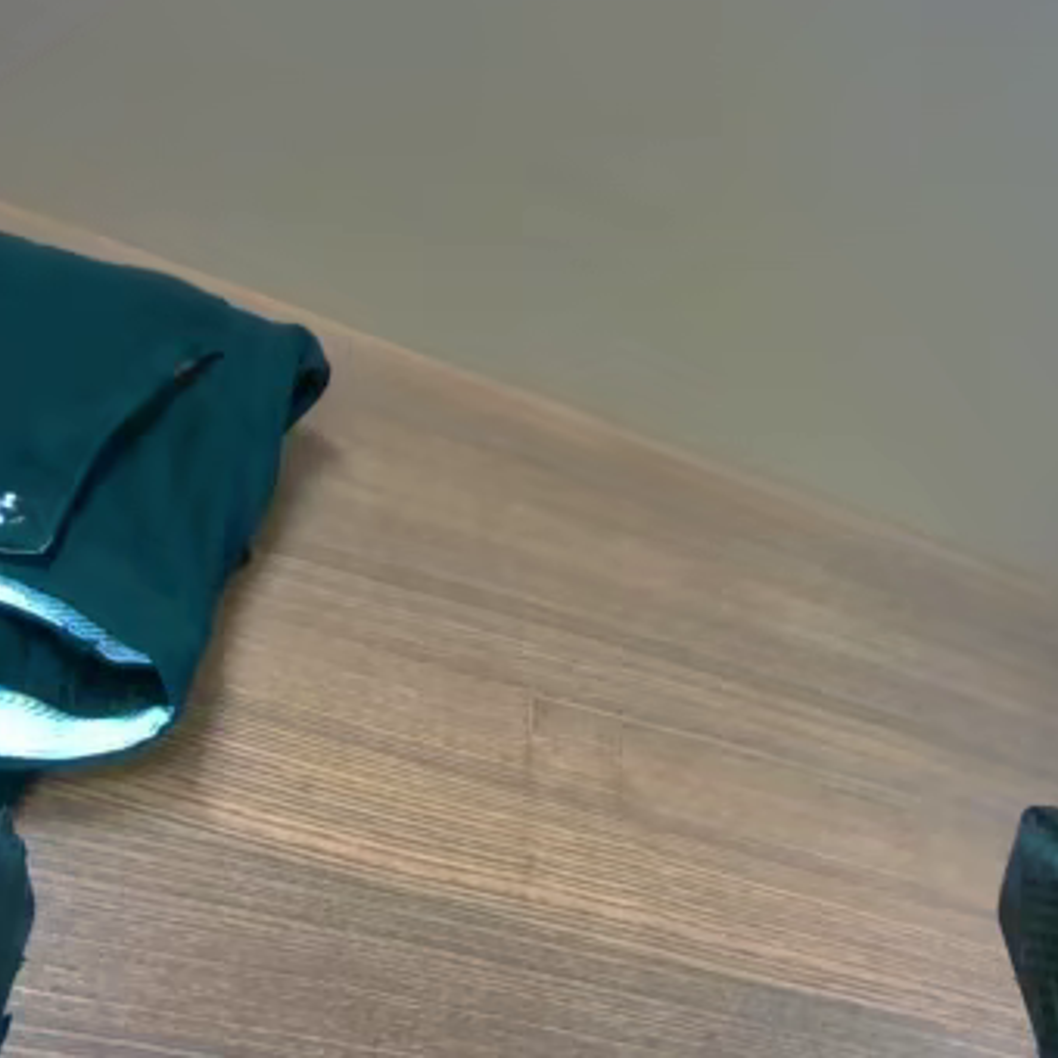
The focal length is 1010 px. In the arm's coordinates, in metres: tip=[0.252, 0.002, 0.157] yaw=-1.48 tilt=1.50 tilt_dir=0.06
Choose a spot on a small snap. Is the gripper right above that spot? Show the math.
Small snap: pixel (4, 511)
Spot straight below the gripper: below the image
Gap right in the image: about -0.112 m
Gap up in the image: about 0.190 m
Image right, in the arm's axes = (cos(yaw), sin(yaw)) = (cos(-1.48), sin(-1.48)) = (0.091, -0.996)
Image up, in the arm's axes = (-sin(yaw), cos(yaw)) = (0.996, 0.091)
Move = gap right * image right + gap up * image up = -0.112 * (0.091, -0.996) + 0.190 * (0.996, 0.091) = (0.179, 0.129) m
New position = tip + move = (0.252, 0.002) + (0.179, 0.129) = (0.431, 0.131) m
Length of the move = sqrt(0.179^2 + 0.129^2) = 0.221 m
Lined up (within 0.02 m)? 0.221 >= 0.02, so no
